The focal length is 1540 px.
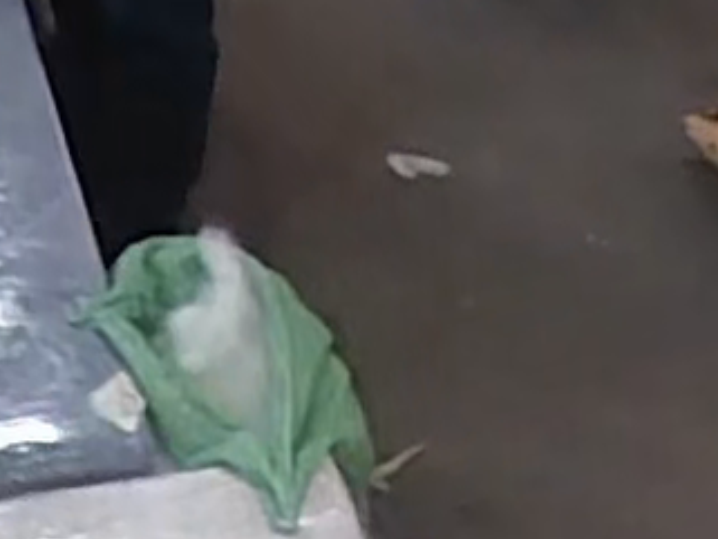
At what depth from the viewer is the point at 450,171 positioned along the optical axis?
7.837 feet

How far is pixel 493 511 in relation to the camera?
1.909m

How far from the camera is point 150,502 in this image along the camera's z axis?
1.044 meters

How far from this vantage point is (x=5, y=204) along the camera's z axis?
1224 millimetres

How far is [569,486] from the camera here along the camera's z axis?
1942 millimetres

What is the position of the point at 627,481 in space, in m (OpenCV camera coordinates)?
(0.335, 0.268, 1.954)

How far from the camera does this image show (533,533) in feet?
6.151

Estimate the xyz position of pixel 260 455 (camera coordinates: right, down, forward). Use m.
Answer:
(-0.070, 0.132, 1.086)

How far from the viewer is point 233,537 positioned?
1.039 m

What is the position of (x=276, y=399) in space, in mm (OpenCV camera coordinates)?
(-61, 95, 1127)

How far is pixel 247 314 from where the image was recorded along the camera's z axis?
1158 mm

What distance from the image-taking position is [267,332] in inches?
45.74
